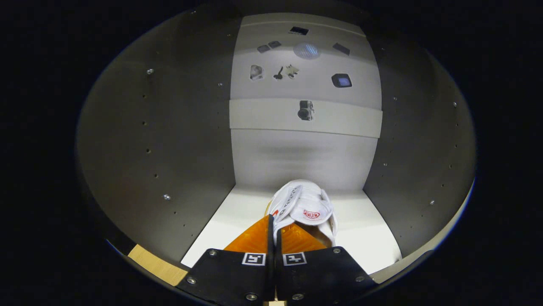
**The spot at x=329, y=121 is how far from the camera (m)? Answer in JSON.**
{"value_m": 0.261}

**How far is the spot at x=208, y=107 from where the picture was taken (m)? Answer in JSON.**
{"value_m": 0.199}

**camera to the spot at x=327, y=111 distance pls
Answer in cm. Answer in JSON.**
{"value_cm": 25.4}

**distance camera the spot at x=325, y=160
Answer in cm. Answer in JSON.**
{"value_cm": 29.0}

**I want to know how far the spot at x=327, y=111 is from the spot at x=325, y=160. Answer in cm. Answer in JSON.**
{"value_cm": 11.9}

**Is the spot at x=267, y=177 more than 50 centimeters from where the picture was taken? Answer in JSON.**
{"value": false}

